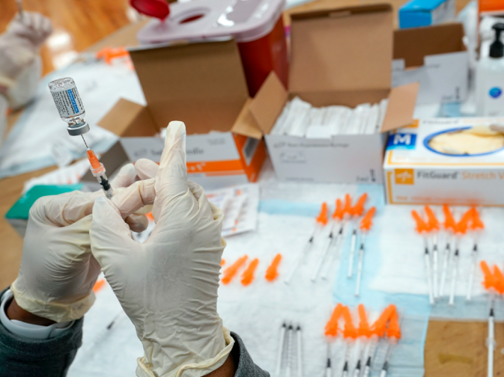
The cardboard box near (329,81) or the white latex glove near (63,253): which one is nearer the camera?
white latex glove
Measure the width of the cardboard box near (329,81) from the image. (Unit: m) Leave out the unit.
0.222
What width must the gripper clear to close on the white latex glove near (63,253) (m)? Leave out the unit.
0.081
